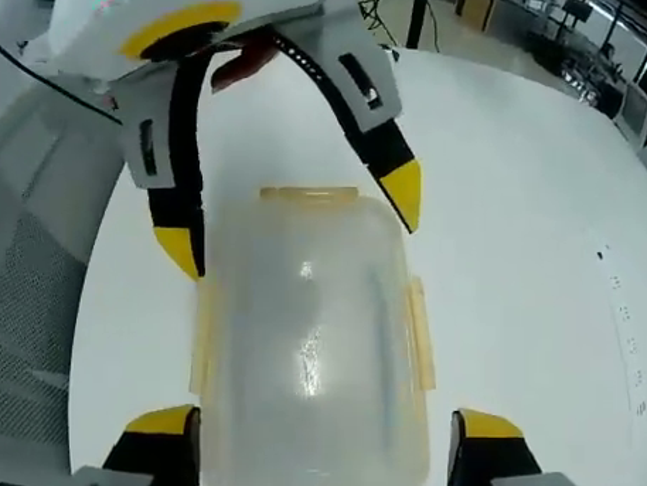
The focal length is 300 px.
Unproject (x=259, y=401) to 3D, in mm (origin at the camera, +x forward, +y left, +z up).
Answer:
(181, 44, -109)

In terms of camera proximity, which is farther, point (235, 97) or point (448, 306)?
point (235, 97)

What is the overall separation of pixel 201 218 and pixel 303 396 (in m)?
0.133

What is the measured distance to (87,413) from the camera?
15.7 cm

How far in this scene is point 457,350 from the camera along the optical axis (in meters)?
0.204

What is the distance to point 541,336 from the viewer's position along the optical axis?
0.683 ft

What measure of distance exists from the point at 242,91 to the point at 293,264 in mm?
296

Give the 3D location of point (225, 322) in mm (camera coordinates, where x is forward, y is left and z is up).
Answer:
(210, 74, -59)

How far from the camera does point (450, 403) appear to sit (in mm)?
182

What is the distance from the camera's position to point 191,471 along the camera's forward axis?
63 mm

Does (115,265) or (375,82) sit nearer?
(375,82)

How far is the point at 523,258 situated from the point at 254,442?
0.289 metres

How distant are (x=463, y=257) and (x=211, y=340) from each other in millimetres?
223

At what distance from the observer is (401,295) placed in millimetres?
227

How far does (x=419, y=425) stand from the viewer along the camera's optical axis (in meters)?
0.174

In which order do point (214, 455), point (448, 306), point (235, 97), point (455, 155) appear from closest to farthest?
point (214, 455) → point (448, 306) → point (455, 155) → point (235, 97)

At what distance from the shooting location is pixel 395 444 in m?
0.167

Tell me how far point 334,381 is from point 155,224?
6.08 inches

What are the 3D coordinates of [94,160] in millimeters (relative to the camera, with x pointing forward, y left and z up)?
(288, 291, 112)

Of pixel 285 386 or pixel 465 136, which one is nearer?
pixel 285 386

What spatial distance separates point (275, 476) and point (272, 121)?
0.359m

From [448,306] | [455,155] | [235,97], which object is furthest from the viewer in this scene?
[235,97]

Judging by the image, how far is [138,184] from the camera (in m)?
0.133
